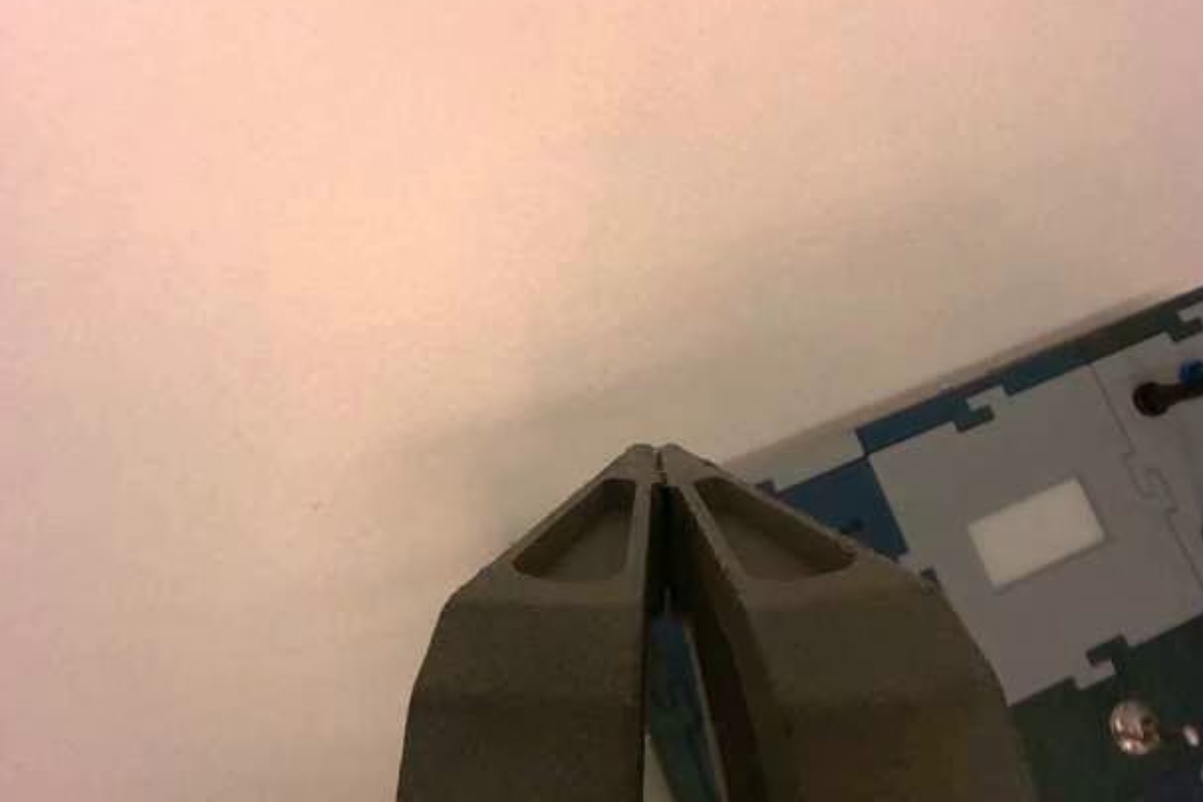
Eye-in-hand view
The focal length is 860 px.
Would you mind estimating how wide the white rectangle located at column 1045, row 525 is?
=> Roughly 2.5 cm
